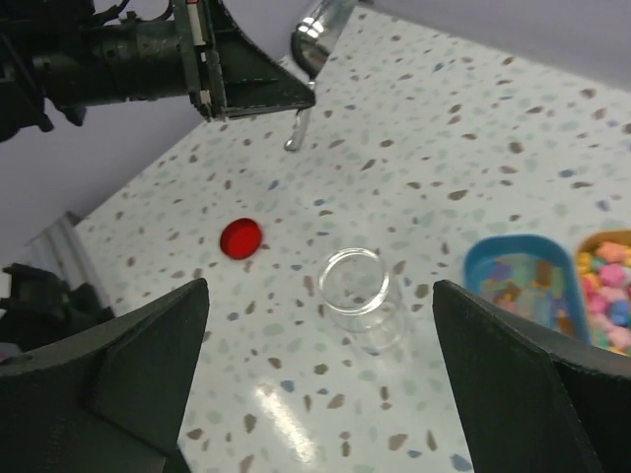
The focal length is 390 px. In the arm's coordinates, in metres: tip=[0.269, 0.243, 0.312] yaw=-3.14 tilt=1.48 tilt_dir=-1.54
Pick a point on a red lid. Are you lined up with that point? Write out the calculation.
Red lid: at (239, 237)
Spot straight below the gripper: (406, 422)
Offset right in the image ≈ -0.210 m
Offset up in the image ≈ 0.254 m
Image right, in the arm's axes = (cos(yaw), sin(yaw)) = (cos(-3.14), sin(-3.14)) = (-1.000, -0.002)
Image up, in the arm's axes = (-sin(yaw), cos(yaw)) = (0.002, -1.000)
Move = offset right · image right + offset up · image up = -0.210 · (-1.000, -0.002) + 0.254 · (0.002, -1.000) = (0.211, -0.254) m
Goal = tip + move = (0.269, 0.243) + (0.211, -0.254) = (0.480, -0.011) m
Distance to move = √(0.211² + (-0.254)²) = 0.330 m
Lined up (within 0.02 m)? 0.330 ≥ 0.02, so no
